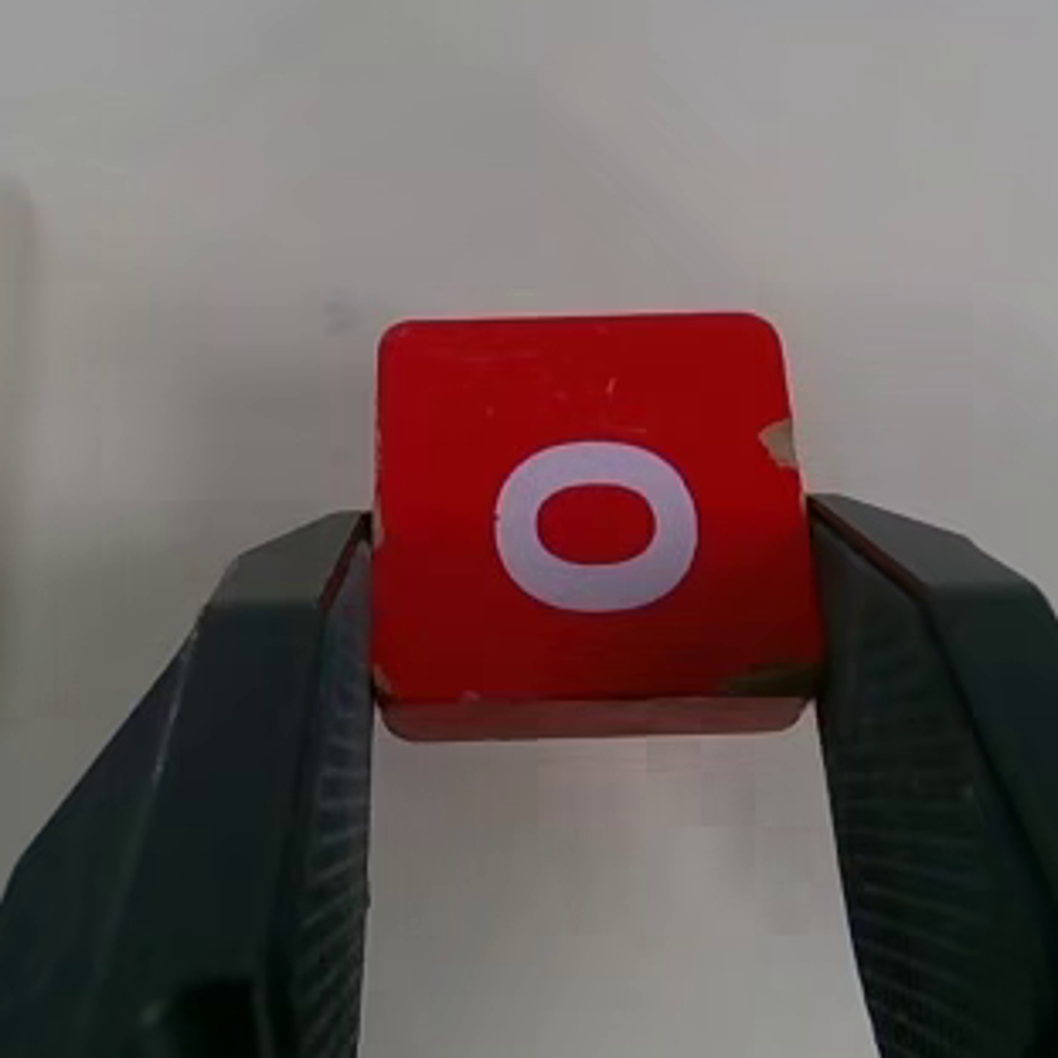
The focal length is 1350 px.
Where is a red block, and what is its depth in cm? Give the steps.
Location: (593, 529)
Opposite edges: (375, 532), (803, 519)
Span in pixels = √((803 - 375)² + (532 - 519)²) = 428 px
Physical span ≈ 3.1 cm
Distance from the camera = focal length × physical span / span in pixels = 1350 × 3.1 / 428 = 9.8 cm
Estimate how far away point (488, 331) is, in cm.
10.7
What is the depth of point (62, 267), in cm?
14.2
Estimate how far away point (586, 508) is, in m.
0.099
